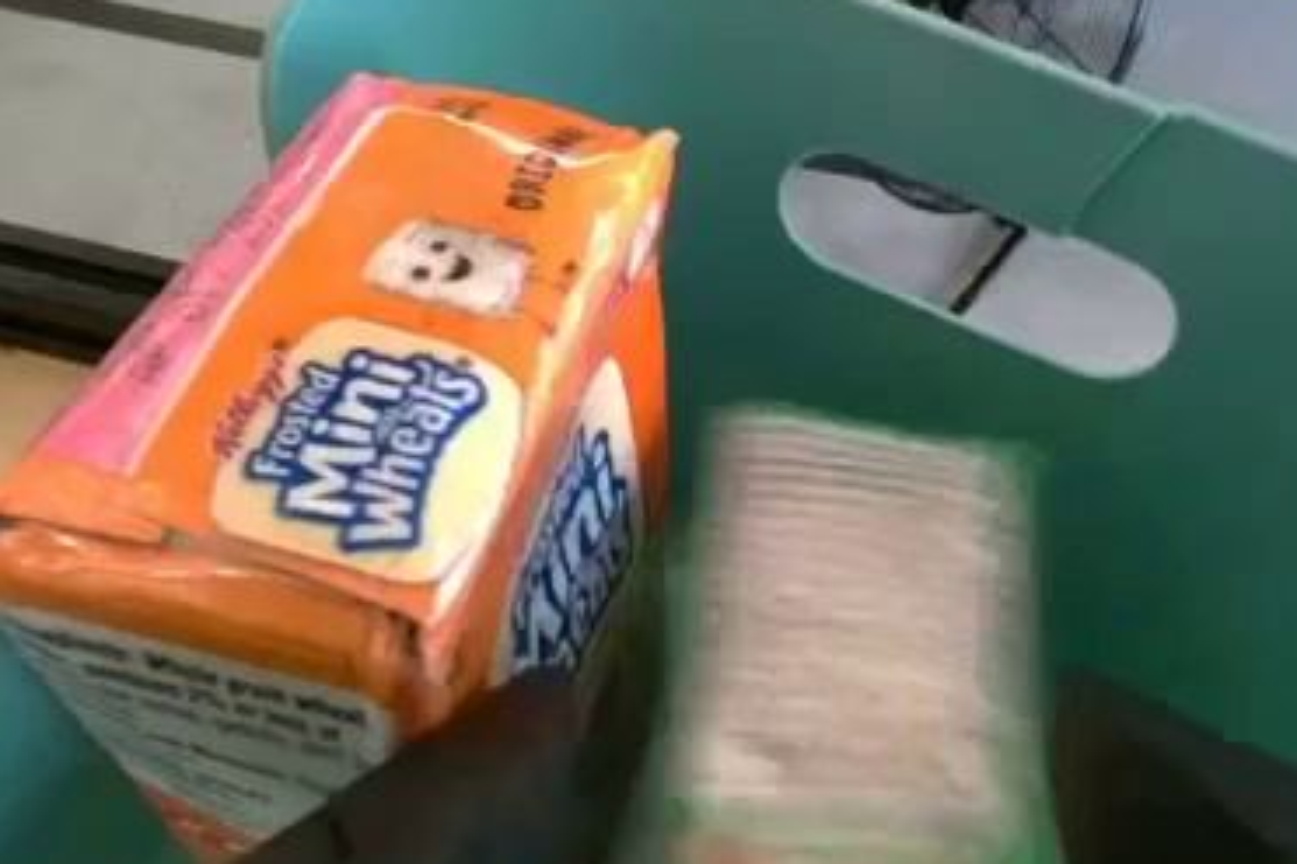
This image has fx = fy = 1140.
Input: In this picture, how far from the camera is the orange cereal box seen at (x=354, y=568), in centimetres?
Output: Around 8.8 cm.
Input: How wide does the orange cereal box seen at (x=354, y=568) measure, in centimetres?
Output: The orange cereal box seen at (x=354, y=568): about 5.4 cm.
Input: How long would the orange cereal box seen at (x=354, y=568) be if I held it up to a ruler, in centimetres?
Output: 8.4 cm, roughly.
